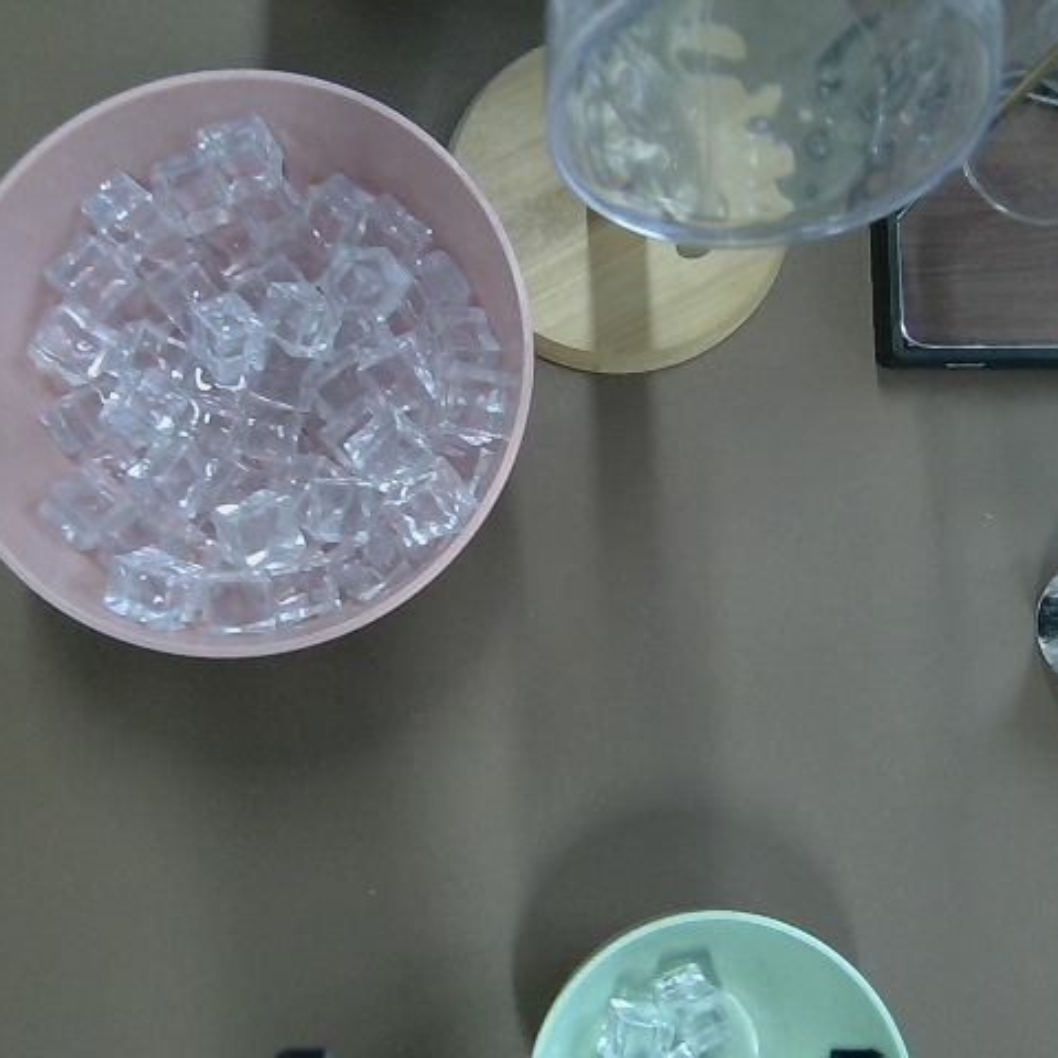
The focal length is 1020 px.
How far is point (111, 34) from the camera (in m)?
0.455
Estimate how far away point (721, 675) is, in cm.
42.4
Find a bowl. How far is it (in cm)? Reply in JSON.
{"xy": [336, 131], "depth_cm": 37.1}
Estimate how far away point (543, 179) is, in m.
0.436
